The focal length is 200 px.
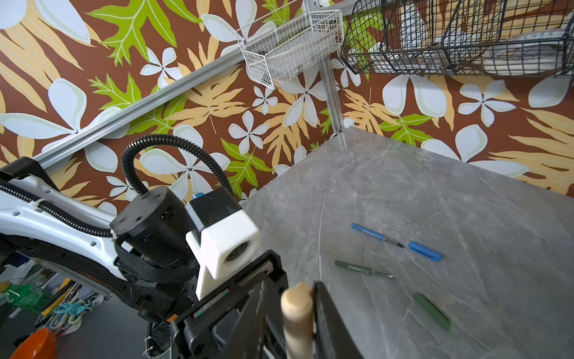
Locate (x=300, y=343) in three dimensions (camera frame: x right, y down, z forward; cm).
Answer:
(0.6, 6.7, 8.8)

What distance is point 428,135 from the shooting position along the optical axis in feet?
1.89

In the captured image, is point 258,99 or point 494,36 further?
point 258,99

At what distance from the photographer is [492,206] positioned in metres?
0.42

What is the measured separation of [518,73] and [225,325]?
424 mm

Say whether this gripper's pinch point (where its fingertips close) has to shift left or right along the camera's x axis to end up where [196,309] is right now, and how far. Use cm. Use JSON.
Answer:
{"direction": "left", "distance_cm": 7.2}

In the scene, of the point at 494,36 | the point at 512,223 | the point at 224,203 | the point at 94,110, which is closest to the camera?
the point at 224,203

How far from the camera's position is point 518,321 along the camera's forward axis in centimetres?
30.0

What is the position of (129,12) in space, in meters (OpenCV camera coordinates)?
(-0.367, -0.363, 0.471)

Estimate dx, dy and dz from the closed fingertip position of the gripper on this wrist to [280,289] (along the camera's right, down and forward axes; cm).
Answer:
(-0.5, 5.3, 10.8)

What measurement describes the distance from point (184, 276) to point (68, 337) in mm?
744

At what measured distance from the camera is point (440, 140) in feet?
1.83

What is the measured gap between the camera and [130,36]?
1.598 ft

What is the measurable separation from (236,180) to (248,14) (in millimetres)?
498

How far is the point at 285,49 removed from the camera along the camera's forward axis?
24.67 inches

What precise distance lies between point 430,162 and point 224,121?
634 mm

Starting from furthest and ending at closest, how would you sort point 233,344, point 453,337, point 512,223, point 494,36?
point 512,223, point 494,36, point 453,337, point 233,344

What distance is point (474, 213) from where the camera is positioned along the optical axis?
428mm

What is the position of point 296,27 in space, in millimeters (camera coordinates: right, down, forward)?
(34, -451, 645)

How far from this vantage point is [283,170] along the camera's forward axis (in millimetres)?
871

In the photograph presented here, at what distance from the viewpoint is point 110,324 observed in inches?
22.66

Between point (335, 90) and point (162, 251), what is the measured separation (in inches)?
31.29

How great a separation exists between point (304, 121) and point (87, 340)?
94.2 centimetres

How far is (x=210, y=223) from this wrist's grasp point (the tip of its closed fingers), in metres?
0.06

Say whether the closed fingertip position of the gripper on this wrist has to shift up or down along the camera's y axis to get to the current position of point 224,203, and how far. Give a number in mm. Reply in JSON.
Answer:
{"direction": "up", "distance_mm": 35}

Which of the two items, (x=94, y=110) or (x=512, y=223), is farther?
(x=94, y=110)

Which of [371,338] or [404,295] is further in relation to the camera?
[404,295]
